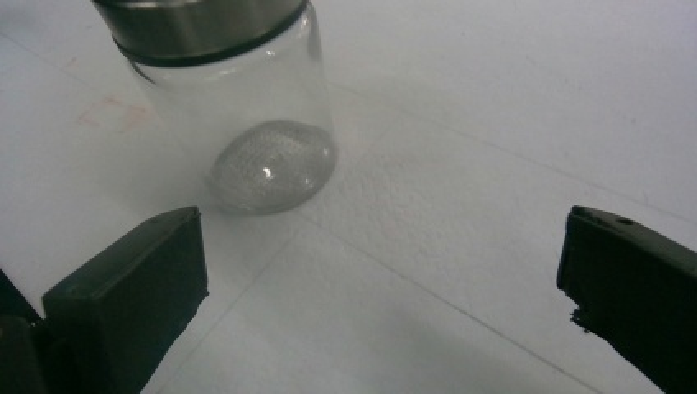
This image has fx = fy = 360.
* **3D distance between point column 48, row 54 and point column 691, row 119:** 0.461m
* **3D distance between point column 336, row 360 and point column 587, row 82:** 0.222m
* **3D distance between point column 107, row 54 and point column 84, row 163:** 0.126m
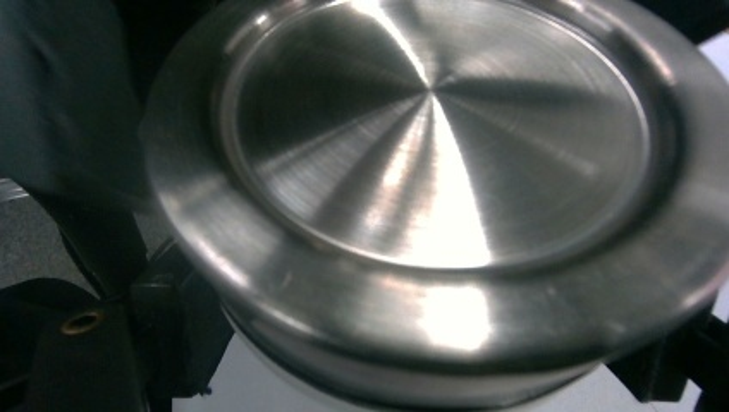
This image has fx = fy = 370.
* **3D distance between point column 231, row 364 and point column 241, row 395:** 0.015m
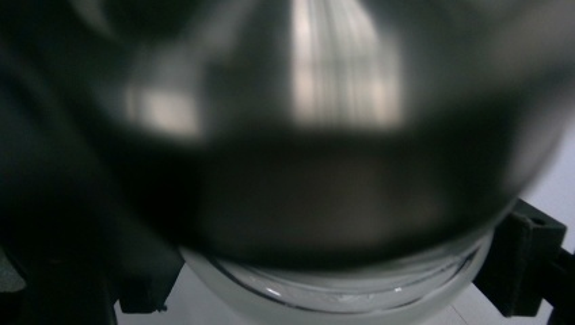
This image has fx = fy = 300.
* **3D distance between point column 191, row 312 and point column 525, row 298:** 0.179m
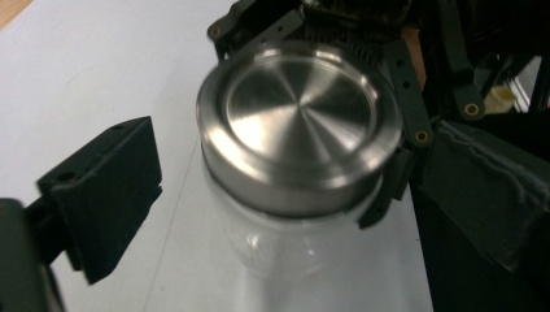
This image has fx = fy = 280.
* **3D distance between point column 34, row 193 and point column 365, row 267:** 0.282m
